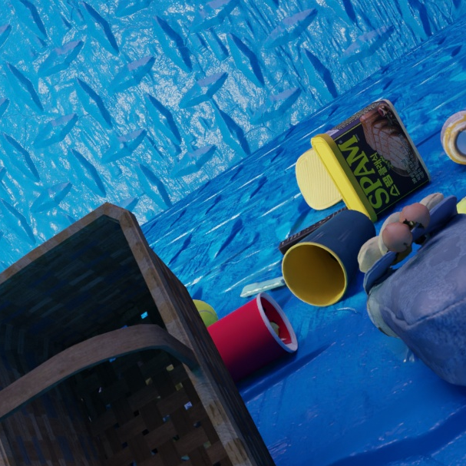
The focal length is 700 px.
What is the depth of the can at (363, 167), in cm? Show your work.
Edges: (347, 119), (395, 204)
Real size ≈ 13.2 cm
Apparent size = sqrt((395 - 347)^2 + (204 - 119)^2) = 98 px
Depth = focal length * real size / apparent size = 700 * 13.2 / 98 = 94.3 cm
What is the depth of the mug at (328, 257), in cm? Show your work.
Edges: (352, 209), (303, 301)
Real size ≈ 12.0 cm
Apparent size = sqrt((352 - 303)^2 + (301 - 209)^2) = 104 px
Depth = focal length * real size / apparent size = 700 * 12.0 / 104 = 80.8 cm
